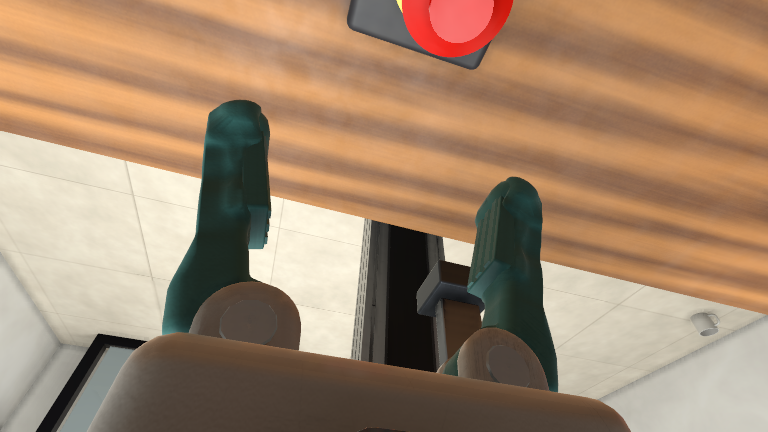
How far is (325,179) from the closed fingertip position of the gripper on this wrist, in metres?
0.314

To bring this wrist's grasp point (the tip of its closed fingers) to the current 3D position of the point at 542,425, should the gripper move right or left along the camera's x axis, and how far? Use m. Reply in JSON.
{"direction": "right", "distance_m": 0.022}

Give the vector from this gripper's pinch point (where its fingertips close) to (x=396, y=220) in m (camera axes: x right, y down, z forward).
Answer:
(0.016, 0.022, 0.349)

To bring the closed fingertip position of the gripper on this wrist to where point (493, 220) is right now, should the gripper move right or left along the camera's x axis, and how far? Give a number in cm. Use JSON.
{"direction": "right", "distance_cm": 3.3}

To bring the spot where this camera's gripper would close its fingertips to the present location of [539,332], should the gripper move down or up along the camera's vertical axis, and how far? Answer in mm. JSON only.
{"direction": "down", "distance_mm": 43}

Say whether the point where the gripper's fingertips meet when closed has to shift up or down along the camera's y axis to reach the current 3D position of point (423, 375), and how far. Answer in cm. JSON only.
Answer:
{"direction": "down", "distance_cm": 3.9}

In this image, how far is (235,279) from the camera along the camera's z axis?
0.231 ft

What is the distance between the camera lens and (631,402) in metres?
2.608

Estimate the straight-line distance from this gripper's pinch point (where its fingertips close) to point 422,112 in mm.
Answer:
260

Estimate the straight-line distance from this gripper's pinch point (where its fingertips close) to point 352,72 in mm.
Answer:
248

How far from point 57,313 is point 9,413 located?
618mm

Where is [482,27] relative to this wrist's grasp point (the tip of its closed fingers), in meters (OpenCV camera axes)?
(0.058, -0.095, 0.094)

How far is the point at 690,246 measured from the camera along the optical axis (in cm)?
48.8

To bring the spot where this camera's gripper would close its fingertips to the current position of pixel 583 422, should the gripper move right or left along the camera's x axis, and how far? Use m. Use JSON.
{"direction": "right", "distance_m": 0.029}

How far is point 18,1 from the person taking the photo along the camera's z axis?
306mm

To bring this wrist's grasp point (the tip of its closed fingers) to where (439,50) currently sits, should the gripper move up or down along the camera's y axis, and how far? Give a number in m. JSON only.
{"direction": "up", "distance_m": 0.093}

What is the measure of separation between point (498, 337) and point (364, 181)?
14.18 inches

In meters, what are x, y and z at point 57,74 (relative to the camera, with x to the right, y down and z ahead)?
(-0.310, -0.135, 0.349)

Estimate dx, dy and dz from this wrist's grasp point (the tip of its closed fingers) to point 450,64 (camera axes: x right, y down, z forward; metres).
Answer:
(0.060, -0.120, 0.209)

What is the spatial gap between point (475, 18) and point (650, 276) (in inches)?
19.97
